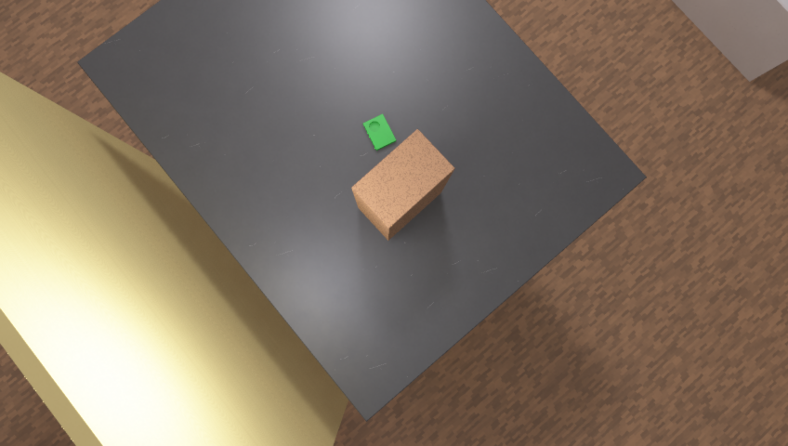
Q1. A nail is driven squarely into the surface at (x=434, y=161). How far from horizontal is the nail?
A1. 90 degrees

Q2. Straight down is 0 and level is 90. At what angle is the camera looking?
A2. 7 degrees

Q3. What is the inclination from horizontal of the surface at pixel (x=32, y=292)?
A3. 90 degrees

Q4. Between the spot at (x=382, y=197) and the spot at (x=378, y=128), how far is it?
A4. 11.4 inches

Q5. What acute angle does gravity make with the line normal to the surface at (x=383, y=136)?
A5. 1 degree

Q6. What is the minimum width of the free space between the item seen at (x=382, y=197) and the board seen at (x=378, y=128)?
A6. 2.1 inches

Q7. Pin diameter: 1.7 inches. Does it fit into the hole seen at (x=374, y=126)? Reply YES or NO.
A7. NO

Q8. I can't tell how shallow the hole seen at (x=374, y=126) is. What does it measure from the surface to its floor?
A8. 0.3 inches

